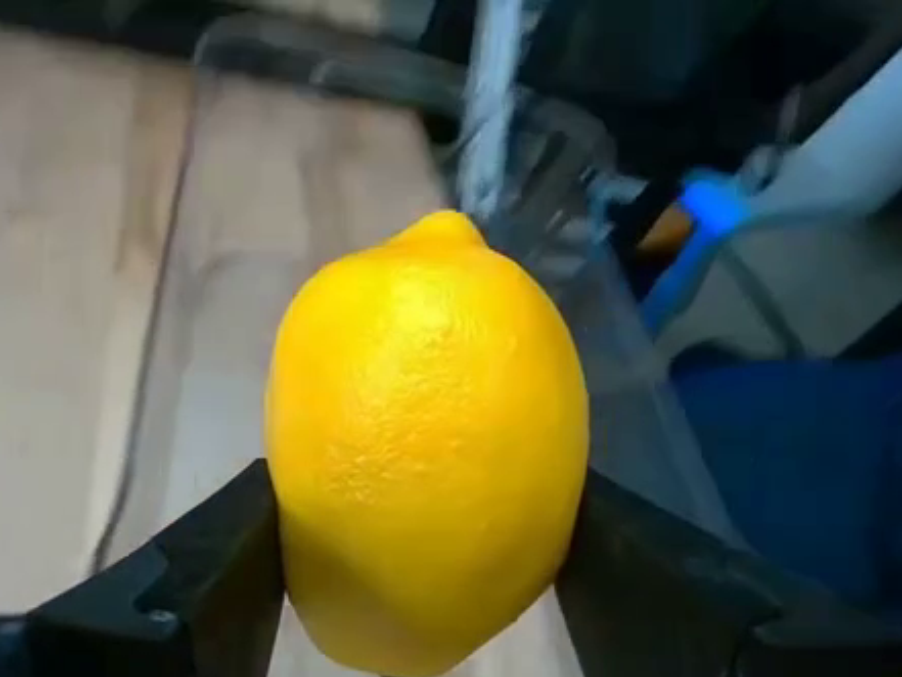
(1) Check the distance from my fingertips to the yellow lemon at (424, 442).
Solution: about 2.9cm
